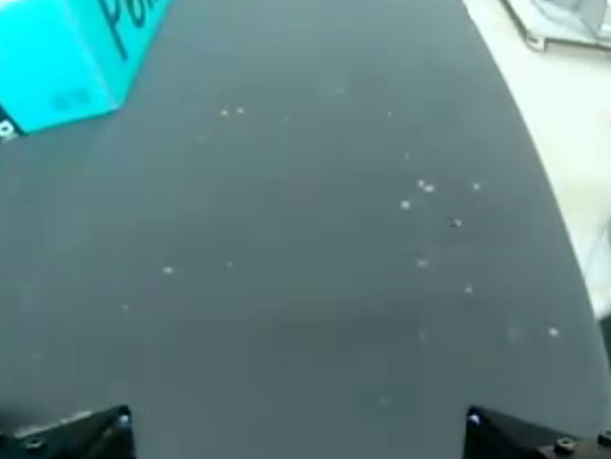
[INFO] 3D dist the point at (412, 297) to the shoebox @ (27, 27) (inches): 15.7
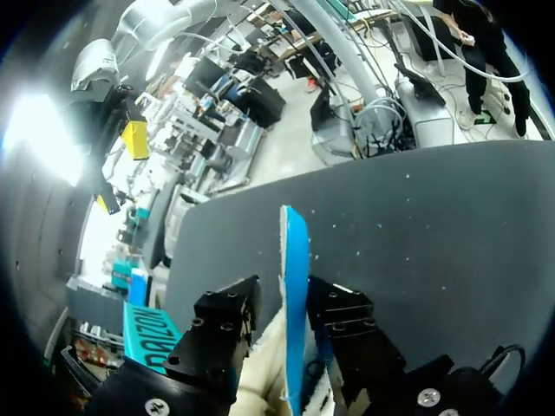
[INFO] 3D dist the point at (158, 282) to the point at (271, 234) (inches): 46.9
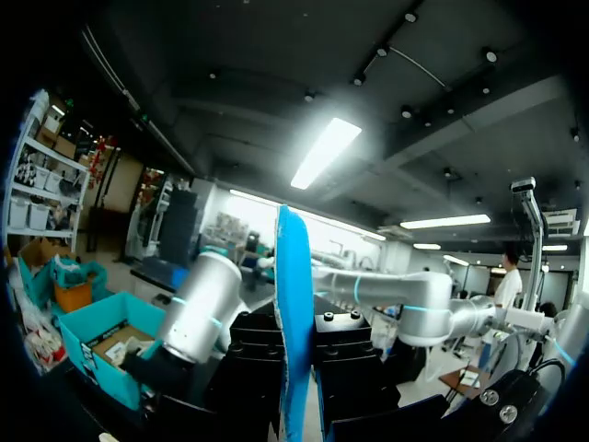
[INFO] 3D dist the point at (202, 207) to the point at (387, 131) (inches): 108.2
